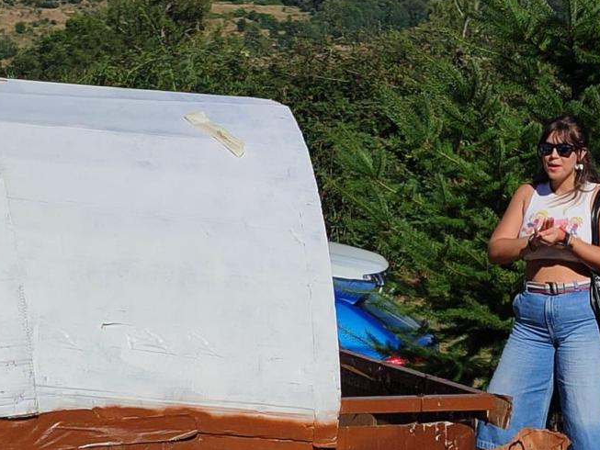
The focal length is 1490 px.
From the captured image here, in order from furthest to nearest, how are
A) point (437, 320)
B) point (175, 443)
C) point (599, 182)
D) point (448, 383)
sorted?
point (437, 320) > point (599, 182) > point (448, 383) > point (175, 443)

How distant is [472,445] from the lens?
3.44m

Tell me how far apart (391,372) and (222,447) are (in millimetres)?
1199

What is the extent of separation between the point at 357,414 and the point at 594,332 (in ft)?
7.56

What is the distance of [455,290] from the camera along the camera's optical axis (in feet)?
25.1

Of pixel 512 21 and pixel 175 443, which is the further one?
pixel 512 21

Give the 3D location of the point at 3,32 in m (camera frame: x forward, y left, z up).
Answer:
(61.50, 12.17, 7.88)

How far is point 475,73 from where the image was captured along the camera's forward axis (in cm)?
796

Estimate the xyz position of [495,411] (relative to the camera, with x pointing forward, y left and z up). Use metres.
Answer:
(3.51, -0.47, -0.44)

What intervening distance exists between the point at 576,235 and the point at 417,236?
209 centimetres

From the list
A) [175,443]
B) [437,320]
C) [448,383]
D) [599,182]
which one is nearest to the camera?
[175,443]

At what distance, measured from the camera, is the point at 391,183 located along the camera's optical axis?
816cm

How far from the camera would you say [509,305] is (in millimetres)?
7570

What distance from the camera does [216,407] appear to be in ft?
10.5

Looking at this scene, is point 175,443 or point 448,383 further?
point 448,383

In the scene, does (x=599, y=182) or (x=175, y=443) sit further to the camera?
(x=599, y=182)

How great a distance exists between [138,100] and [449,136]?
14.2ft

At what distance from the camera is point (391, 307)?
26.0 feet

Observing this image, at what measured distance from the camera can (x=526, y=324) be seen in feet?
18.9

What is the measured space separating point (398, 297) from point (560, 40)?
1587 mm

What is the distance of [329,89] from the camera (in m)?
19.8

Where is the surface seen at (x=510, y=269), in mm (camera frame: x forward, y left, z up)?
(7462, -1059, -225)

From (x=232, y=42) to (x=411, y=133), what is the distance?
42.6 feet
